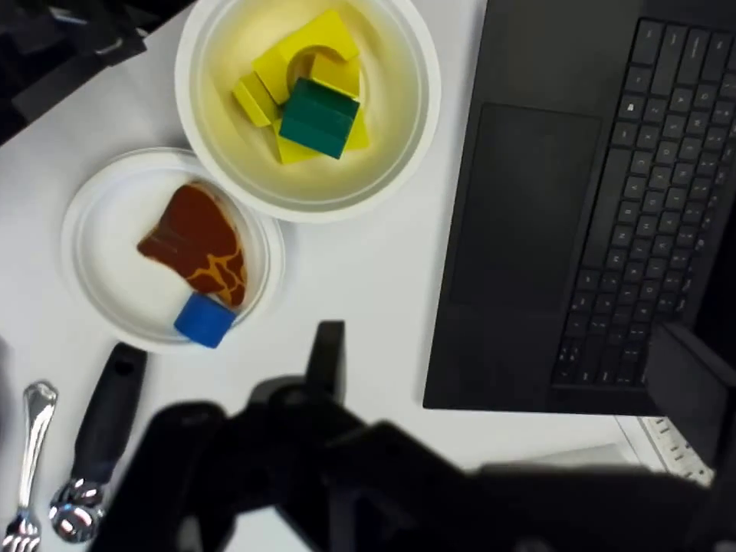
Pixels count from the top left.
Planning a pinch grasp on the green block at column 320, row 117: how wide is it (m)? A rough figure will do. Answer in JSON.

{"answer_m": 0.04}

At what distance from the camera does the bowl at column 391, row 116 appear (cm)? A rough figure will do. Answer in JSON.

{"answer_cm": 38}

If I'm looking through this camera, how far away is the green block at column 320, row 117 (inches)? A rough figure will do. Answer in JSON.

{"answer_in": 13}

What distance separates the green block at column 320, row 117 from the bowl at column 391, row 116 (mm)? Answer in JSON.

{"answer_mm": 61}

